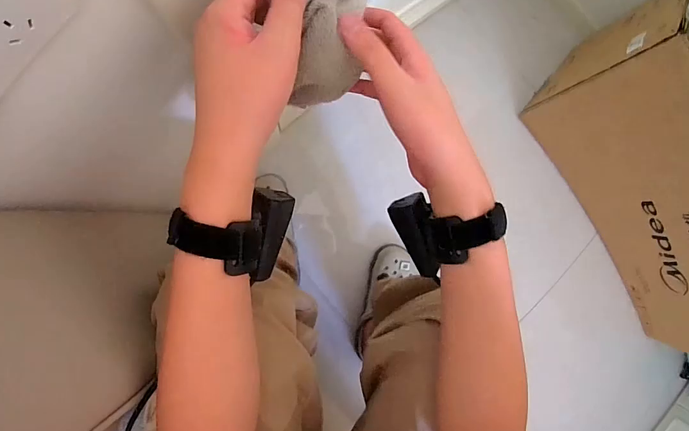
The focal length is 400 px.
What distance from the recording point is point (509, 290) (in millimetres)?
296

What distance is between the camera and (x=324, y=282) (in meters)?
0.98

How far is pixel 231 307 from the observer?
260mm

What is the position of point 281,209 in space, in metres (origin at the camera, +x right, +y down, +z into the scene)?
(-0.049, -0.005, 0.307)

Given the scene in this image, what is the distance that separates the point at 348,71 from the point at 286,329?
22.6 cm

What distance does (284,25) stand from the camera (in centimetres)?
21.8

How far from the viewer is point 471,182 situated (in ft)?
0.89

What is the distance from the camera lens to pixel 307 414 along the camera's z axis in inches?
15.76

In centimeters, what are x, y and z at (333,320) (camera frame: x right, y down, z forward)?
(-2.0, 23.3, 86.1)

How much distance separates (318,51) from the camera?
0.26m

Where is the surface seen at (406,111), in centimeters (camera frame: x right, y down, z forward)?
(4.4, -7.1, 26.4)

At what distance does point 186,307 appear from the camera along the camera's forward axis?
9.72 inches

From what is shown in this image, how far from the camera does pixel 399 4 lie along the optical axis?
0.66 m
